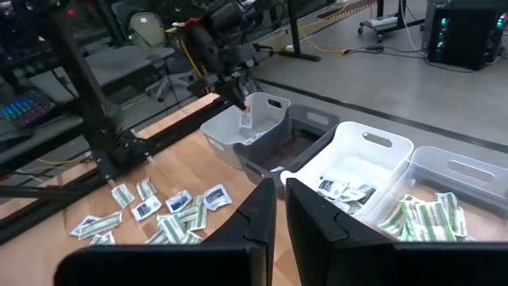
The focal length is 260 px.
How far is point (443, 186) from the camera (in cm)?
40.7
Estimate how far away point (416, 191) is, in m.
0.42
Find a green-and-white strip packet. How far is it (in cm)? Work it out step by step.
Location: (109, 221)
Edge pixels: (79, 234), (121, 216)
Apparent size = √((121 − 79)² + (234 − 216)²) = 46 px
Actual size ≈ 8.9 cm
Depth = focal length × actual size / apparent size = 260 × 8.9 / 46 = 50.3 cm
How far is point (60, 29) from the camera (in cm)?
47.3
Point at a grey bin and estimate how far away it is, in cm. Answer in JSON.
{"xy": [221, 129], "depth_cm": 64.9}
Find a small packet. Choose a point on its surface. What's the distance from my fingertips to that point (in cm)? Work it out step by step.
Where the fingertips would meet: at (284, 186), depth ≈ 10.9 cm
Small packet: at (216, 197), depth ≈ 51.8 cm
Ahead = object depth − fingertip depth = 51.8 − 10.9 = 40.9 cm
Right of the fingertips ≈ -9.7 cm
Down from the fingertips ≈ 9.1 cm
Total distance = √(ahead² + right² + down²) = √(40.9² + (-9.7)² + 9.1²) = 43.0 cm
